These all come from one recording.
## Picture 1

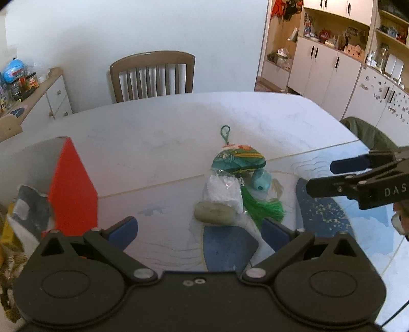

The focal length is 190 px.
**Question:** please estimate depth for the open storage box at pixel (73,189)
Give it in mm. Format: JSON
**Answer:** {"estimate_mm": 167}

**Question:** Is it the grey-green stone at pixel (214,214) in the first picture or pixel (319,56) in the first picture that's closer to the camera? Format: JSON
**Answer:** {"estimate": "grey-green stone at pixel (214,214) in the first picture"}

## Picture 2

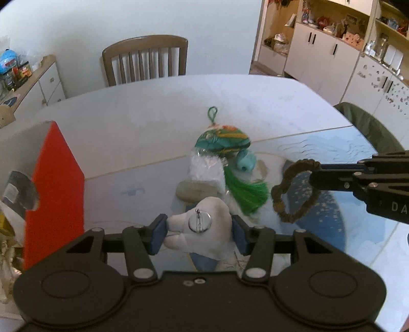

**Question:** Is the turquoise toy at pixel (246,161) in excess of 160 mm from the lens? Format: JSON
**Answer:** {"estimate": true}

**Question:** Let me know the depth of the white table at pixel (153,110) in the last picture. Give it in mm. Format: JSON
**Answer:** {"estimate_mm": 366}

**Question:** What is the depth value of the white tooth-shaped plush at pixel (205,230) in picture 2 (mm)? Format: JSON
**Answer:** {"estimate_mm": 134}

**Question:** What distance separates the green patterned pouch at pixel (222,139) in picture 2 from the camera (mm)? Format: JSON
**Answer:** {"estimate_mm": 266}

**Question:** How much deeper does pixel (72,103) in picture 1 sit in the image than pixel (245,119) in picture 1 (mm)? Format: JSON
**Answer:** {"estimate_mm": 482}

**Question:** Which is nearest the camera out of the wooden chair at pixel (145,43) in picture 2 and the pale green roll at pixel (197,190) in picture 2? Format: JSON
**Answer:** {"estimate": "pale green roll"}

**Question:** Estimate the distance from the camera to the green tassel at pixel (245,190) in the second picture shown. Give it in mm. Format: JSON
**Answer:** {"estimate_mm": 258}

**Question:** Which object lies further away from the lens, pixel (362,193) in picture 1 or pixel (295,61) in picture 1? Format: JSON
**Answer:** {"estimate": "pixel (295,61) in picture 1"}

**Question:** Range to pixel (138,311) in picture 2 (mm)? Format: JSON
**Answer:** {"estimate_mm": 42}

